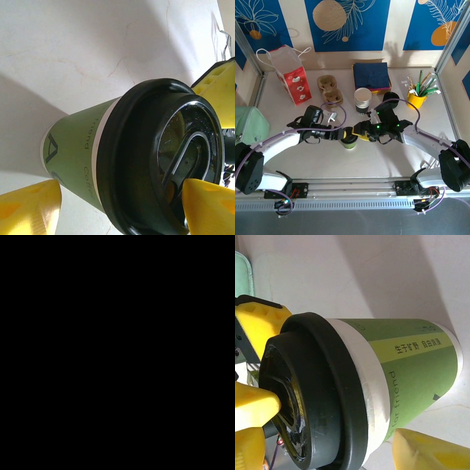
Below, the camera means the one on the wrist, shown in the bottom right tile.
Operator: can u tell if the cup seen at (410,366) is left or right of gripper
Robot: right
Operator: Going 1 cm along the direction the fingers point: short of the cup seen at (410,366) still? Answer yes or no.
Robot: yes
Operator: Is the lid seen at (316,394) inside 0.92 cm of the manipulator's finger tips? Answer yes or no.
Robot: no
